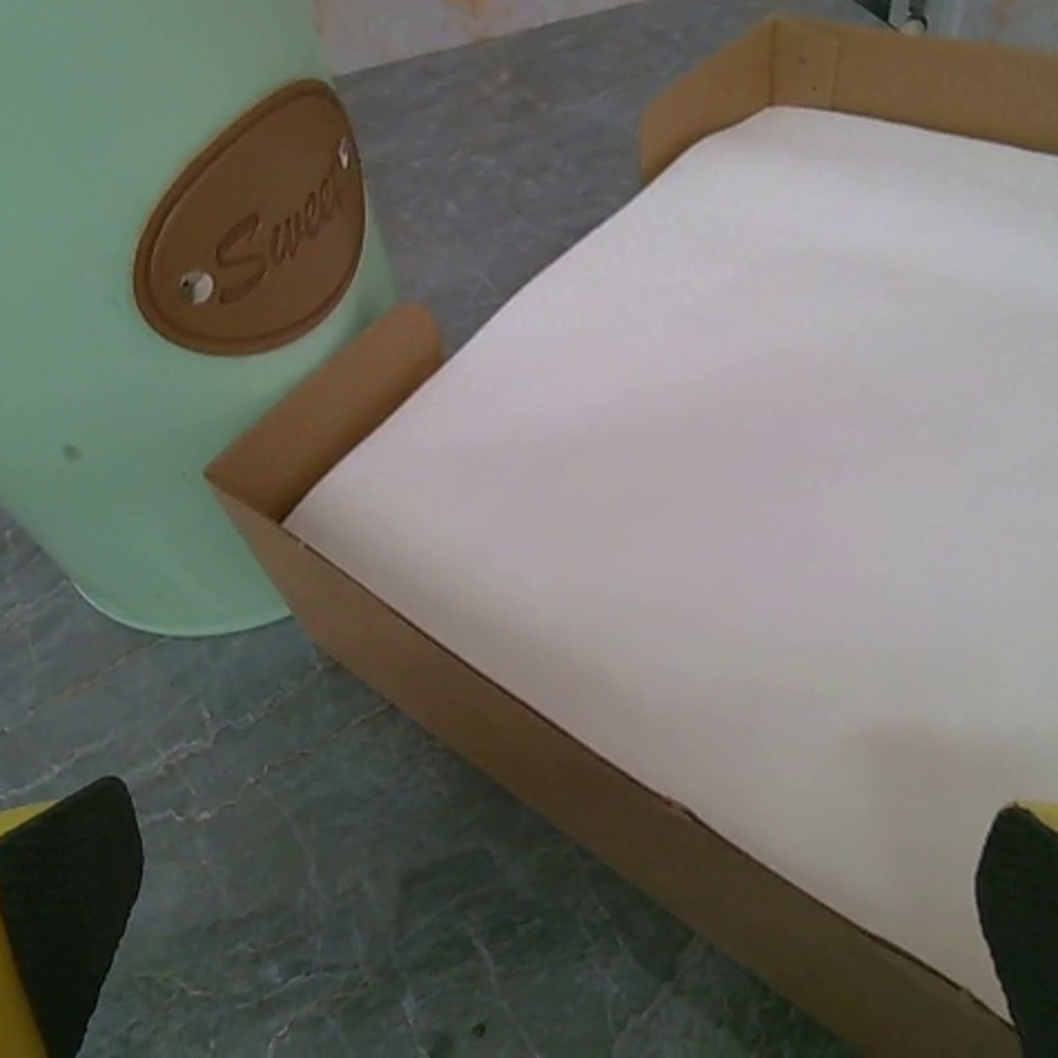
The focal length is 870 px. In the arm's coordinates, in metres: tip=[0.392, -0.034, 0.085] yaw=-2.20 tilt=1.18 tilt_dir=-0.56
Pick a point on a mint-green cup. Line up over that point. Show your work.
Mint-green cup: at (94, 281)
Going straight down, the gripper lands at: (615, 996)
Error right in the image ~ -0.067 m
Error up in the image ~ 0.080 m
Image right, in the arm's axes = (cos(yaw), sin(yaw)) = (cos(-2.20), sin(-2.20)) = (-0.589, -0.808)
Image up, in the arm's axes = (-sin(yaw), cos(yaw)) = (0.808, -0.589)
Move = error right * image right + error up * image up = -0.067 * (-0.589, -0.808) + 0.080 * (0.808, -0.589) = (0.104, 0.007) m
New position = tip + move = (0.392, -0.034) + (0.104, 0.007) = (0.496, -0.027) m
Length of the move = sqrt(0.104**2 + 0.007**2) = 0.104 m
Lined up before the move (within 0.02 m)? 0.104 >= 0.02, so no
